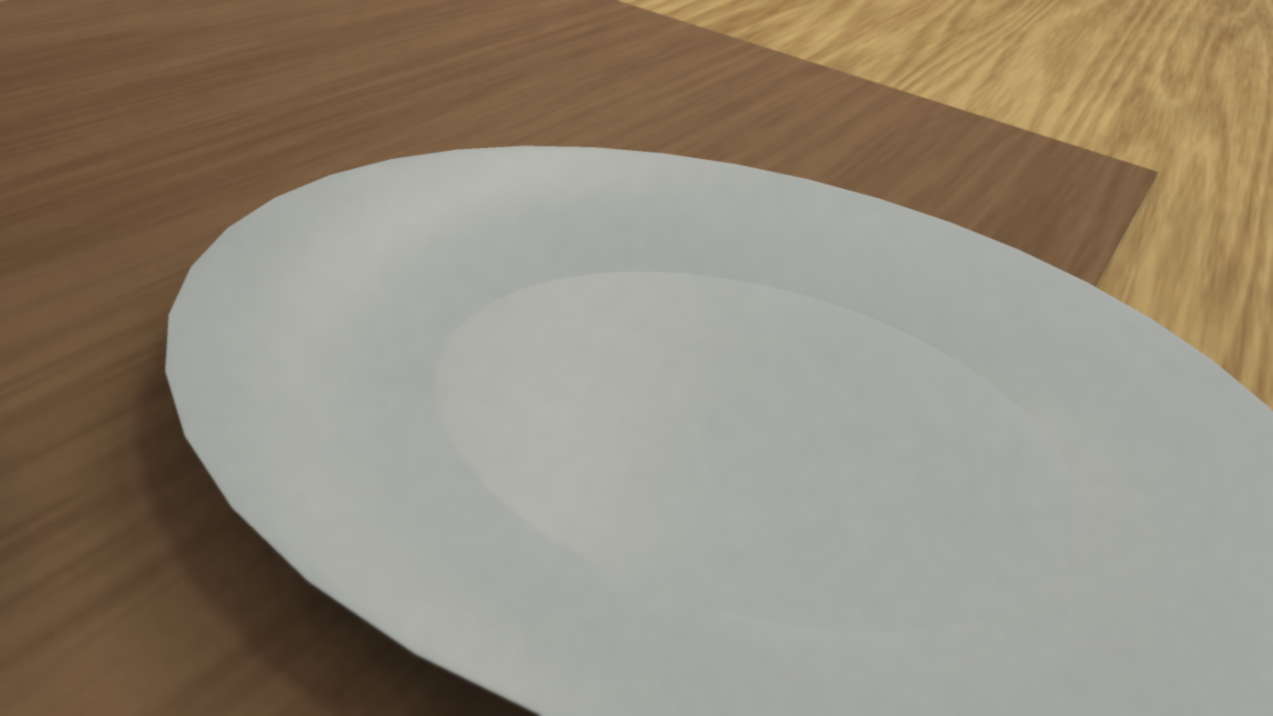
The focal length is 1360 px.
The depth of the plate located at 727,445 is 26 cm.
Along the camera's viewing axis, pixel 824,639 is 21 cm out.
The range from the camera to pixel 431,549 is 21 cm.
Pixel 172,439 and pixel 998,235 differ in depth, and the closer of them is pixel 172,439.
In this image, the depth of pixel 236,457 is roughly 21 cm.
